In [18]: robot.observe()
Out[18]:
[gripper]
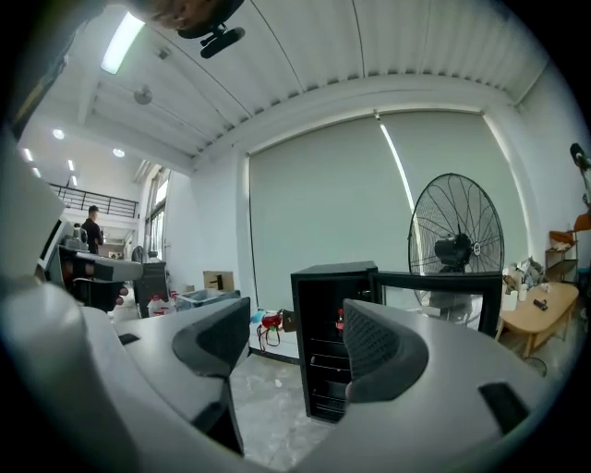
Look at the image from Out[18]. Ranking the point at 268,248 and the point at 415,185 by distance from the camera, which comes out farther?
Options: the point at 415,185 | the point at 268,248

the point at 268,248

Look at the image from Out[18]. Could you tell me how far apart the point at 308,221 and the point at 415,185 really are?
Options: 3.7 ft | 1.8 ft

3.7 ft

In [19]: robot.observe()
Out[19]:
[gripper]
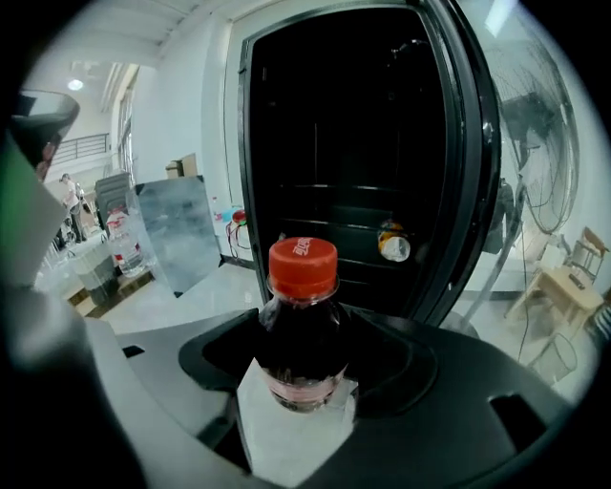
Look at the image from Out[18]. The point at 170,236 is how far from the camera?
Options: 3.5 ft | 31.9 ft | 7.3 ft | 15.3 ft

7.3 ft

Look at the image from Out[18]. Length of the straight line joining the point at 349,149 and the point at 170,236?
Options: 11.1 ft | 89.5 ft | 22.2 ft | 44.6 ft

11.1 ft

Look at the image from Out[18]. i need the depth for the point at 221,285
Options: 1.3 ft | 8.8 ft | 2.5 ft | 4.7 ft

4.7 ft

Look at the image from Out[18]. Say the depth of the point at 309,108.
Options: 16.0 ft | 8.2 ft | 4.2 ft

4.2 ft

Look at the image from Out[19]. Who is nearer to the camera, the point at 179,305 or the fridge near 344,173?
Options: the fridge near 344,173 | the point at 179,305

the fridge near 344,173

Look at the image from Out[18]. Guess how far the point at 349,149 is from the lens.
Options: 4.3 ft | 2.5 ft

4.3 ft

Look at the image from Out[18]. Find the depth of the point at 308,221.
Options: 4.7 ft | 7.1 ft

4.7 ft

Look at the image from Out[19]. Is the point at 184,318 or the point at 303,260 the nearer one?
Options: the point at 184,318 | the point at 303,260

the point at 303,260

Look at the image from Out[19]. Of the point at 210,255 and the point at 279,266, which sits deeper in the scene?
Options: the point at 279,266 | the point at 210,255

the point at 210,255

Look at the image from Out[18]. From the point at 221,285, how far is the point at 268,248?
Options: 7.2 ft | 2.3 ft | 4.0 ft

2.3 ft

